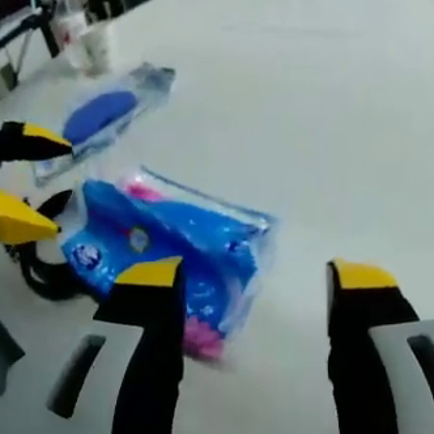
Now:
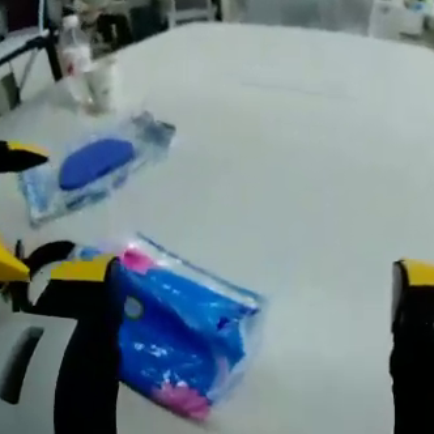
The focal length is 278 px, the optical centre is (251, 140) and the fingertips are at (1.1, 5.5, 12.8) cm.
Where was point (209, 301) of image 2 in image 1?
[220, 226]
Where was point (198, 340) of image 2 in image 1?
[206, 263]
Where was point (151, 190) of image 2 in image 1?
[154, 131]
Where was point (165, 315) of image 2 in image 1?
[173, 242]
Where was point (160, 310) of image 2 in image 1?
[168, 238]
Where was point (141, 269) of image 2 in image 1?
[148, 202]
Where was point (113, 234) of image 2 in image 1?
[117, 173]
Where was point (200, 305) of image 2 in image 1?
[210, 230]
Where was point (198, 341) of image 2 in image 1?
[206, 265]
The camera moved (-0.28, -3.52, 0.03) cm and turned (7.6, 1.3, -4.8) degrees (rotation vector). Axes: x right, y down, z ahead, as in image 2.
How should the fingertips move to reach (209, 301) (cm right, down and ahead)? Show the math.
Match in image 1: (220, 226)
Lens distortion: too large to triangulate
Depth ≈ 17.2 cm
Right of the camera ≈ -3.0 cm
Down from the camera ≈ 11.4 cm
From the fingertips = (right, down, depth) − fingertips = (-3.0, 11.4, 17.2) − (1.1, 5.5, 12.8) = (-4.1, 5.9, 4.4) cm
Would closing now pinch that exact spot? no
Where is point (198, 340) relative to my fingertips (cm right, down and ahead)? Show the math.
Match in image 1: (206, 263)
Lens distortion: too large to triangulate
Depth ≈ 13.4 cm
Right of the camera ≈ -3.3 cm
Down from the camera ≈ 12.1 cm
From the fingertips = (right, down, depth) − fingertips = (-3.3, 12.1, 13.4) − (1.1, 5.5, 12.8) = (-4.4, 6.6, 0.6) cm
Would closing now pinch that exact spot? no
